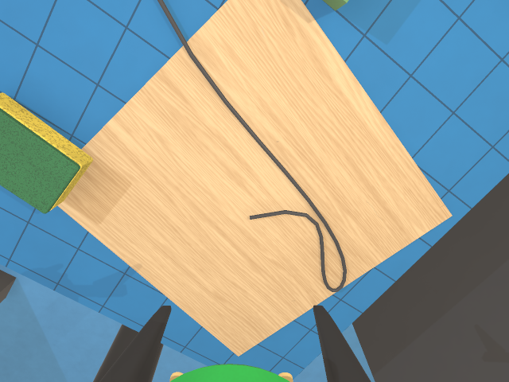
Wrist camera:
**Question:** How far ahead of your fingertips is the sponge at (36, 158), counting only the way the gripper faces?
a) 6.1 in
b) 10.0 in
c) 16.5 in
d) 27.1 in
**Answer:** a)

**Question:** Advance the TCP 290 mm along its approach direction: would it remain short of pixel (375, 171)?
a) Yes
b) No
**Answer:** b)

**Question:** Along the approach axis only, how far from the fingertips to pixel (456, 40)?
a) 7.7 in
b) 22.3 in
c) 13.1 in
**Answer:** a)

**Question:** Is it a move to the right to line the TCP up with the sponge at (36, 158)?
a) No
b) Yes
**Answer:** a)

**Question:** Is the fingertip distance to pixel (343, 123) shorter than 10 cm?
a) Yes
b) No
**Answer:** b)

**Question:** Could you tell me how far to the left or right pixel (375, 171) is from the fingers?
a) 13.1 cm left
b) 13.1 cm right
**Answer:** b)

